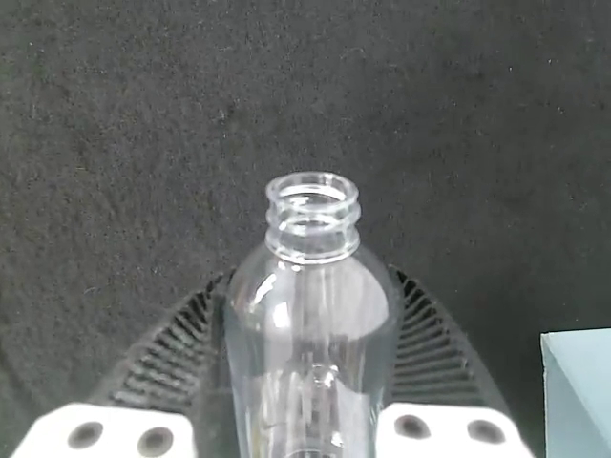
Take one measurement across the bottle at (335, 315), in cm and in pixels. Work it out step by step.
Actual size ≈ 4.4 cm
Edges: (224, 315), (397, 315)
Apparent size = 397 − 224 = 173 px
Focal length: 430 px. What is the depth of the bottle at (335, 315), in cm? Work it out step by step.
Depth = focal length × actual size / apparent size = 430 × 4.4 / 173 = 10.9 cm
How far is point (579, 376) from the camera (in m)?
0.199
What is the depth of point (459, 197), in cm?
21.9
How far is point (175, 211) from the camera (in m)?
0.222
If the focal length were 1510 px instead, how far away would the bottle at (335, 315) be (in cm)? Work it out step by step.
Depth = focal length × actual size / apparent size = 1510 × 4.4 / 173 = 38.4 cm
